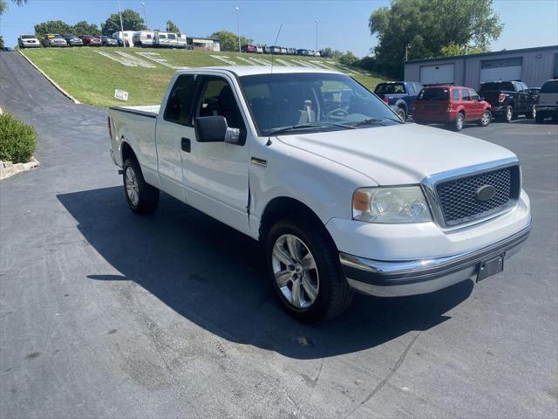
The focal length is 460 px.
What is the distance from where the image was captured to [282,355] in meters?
3.25

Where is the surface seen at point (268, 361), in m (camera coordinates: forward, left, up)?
(3.18, 0.07, -1.05)

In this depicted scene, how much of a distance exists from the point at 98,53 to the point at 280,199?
4651cm

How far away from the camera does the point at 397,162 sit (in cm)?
317

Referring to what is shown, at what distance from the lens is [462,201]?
321 cm

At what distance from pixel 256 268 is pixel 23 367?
7.47ft

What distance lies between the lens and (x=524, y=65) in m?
33.3

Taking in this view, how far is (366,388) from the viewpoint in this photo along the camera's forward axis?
2881 mm

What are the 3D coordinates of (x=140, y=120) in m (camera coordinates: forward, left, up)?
(6.00, 1.80, 1.17)

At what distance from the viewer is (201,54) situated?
5559cm

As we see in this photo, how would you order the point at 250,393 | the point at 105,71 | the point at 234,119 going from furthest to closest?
the point at 105,71
the point at 234,119
the point at 250,393

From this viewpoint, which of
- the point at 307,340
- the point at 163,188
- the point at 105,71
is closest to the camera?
the point at 307,340

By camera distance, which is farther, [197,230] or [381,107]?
[197,230]

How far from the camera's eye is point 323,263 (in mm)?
3232

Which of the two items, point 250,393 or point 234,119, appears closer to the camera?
point 250,393

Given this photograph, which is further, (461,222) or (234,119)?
(234,119)

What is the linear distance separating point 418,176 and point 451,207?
351 mm

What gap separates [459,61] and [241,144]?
123 feet

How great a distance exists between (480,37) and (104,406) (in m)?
75.0

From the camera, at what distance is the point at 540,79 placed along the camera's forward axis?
32688 millimetres

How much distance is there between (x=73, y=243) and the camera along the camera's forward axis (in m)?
5.59

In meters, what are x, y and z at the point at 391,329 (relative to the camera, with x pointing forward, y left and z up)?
(3.58, -0.88, -0.93)

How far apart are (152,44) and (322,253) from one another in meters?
64.3
